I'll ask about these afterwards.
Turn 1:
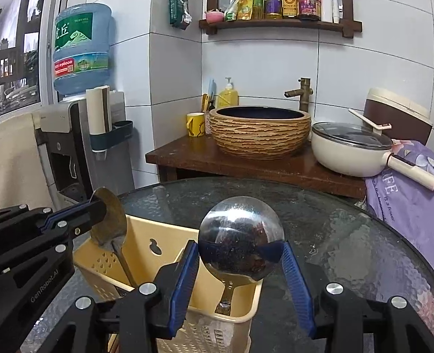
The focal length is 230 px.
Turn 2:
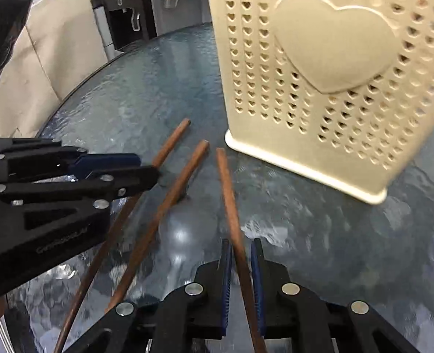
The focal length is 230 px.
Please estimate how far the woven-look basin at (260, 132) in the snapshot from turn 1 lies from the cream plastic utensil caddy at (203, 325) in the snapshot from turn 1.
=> 619 mm
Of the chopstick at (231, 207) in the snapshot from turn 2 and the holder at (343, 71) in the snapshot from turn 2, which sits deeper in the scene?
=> The chopstick
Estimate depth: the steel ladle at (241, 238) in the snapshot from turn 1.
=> 110 mm
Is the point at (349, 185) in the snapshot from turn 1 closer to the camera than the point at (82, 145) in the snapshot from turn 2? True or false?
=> False
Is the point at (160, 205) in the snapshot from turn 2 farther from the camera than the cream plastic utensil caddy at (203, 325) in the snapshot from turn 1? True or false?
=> True
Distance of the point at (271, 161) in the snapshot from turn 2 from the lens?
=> 164 mm
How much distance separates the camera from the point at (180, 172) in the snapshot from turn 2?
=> 175 mm
